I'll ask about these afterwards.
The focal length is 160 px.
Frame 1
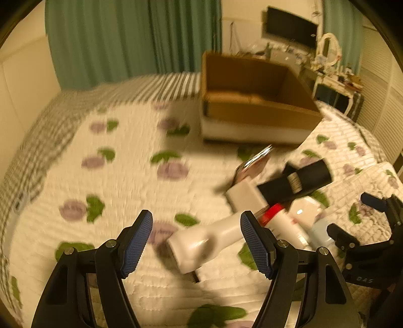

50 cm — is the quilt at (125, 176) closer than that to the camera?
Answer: Yes
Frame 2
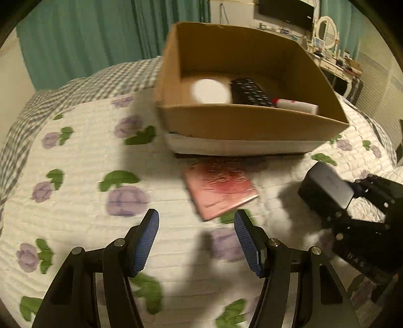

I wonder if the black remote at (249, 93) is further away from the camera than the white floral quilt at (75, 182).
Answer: Yes
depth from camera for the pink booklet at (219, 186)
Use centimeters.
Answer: 17.0 cm
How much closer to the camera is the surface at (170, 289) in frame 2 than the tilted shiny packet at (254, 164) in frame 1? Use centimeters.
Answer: 8.8 cm
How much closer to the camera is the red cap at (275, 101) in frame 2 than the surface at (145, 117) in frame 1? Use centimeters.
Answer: 11.8 cm
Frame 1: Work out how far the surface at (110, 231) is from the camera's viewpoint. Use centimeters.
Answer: 16.4 cm
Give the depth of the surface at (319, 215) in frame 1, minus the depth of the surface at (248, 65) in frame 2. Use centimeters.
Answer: -4.7 cm
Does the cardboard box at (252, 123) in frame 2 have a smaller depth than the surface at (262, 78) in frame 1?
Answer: Yes
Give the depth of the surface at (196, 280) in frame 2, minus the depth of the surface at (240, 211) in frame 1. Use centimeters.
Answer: -7.6 cm
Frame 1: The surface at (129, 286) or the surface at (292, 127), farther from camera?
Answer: The surface at (292, 127)
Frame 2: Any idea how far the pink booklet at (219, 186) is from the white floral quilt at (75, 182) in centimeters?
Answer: 18.5 cm
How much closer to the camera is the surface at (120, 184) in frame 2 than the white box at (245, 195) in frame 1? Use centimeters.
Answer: 3.2 cm
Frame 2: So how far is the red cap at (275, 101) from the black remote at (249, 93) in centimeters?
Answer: 4.5 cm
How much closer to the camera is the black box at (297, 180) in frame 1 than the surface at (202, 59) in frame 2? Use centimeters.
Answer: 3.8 cm
